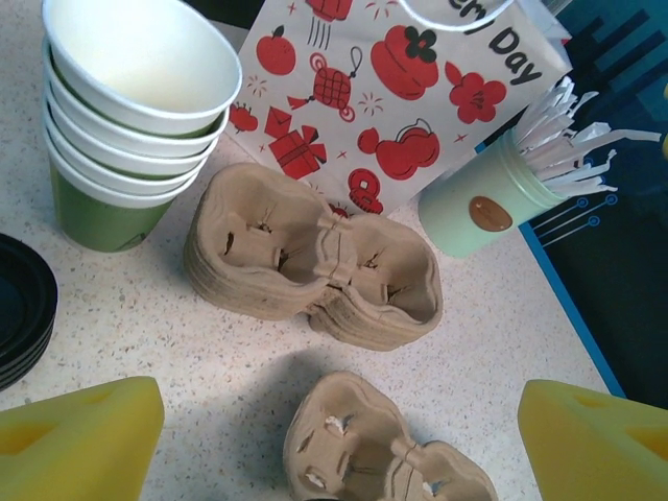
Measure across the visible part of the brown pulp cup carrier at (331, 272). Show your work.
True size ≈ 21.0 cm
Endpoints: (194, 218), (440, 316)
Size in pixels = √((440 − 194)² + (316 − 218)²) = 265 px
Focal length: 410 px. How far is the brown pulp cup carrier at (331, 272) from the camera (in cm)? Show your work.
Distance = focal length × true size ÷ size in pixels = 410 × 21.0 ÷ 265 = 32.5 cm
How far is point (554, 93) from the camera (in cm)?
41.2
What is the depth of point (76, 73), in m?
0.165
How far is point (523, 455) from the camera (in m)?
0.460
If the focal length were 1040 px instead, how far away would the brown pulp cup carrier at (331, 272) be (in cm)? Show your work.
Distance = focal length × true size ÷ size in pixels = 1040 × 21.0 ÷ 265 = 82.4 cm
